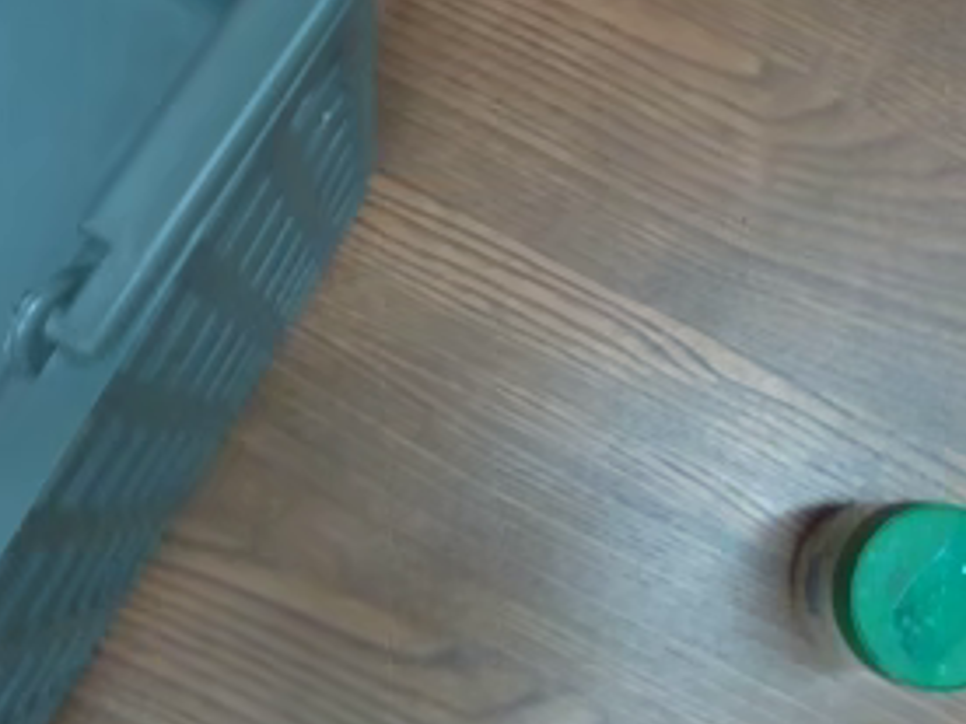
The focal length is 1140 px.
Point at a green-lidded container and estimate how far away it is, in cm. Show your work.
Location: (908, 568)
Edge pixels: (911, 505), (911, 687)
Size in pixels = 687 - 505 = 182 px
Real size ≈ 6.3 cm
Depth = focal length × real size / size in pixels = 1140 × 6.3 / 182 = 39.5 cm
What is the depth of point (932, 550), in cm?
39.5
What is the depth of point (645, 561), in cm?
47.1
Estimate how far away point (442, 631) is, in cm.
46.2
